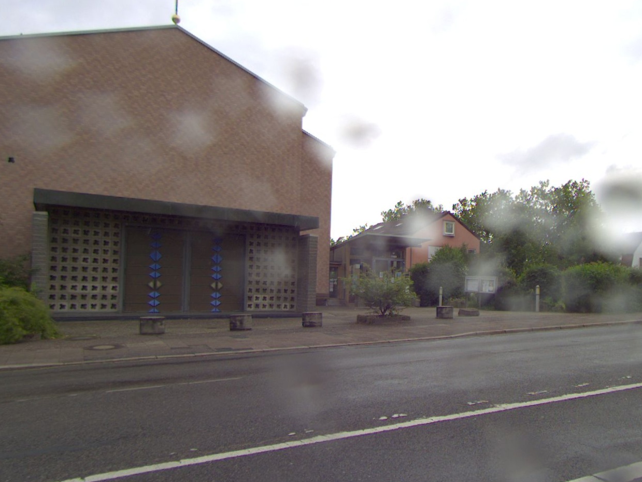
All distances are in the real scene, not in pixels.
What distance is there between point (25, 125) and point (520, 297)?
73.2ft

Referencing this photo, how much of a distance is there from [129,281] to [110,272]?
0.70m

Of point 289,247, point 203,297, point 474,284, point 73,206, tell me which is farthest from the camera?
point 474,284

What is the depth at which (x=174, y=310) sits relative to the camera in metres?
18.7

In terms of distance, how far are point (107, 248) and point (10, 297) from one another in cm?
666

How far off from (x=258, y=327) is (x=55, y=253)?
27.8ft

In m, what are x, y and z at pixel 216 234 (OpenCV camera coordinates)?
(-4.00, -0.23, 20.60)

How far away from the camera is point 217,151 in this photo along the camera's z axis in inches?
961

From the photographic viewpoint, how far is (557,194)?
202 ft

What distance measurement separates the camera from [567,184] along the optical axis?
64646 millimetres

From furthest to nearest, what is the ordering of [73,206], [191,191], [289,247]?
[191,191] > [289,247] > [73,206]

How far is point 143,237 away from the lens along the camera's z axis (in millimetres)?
19495

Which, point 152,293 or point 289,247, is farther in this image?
point 289,247

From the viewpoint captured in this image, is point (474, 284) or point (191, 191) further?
point (474, 284)

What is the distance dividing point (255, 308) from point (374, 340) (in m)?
9.55

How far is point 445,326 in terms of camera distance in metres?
14.6

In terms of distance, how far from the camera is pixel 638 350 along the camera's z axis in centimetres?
895

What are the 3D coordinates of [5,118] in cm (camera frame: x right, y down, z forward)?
(-1172, -437, 2108)

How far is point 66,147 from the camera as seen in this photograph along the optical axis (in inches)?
860

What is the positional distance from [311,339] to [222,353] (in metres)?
2.43

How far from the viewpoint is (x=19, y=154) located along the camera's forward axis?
69.5ft

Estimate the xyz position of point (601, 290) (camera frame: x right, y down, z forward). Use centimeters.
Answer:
(1220, 204, 2081)

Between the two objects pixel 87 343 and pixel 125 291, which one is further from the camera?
pixel 125 291
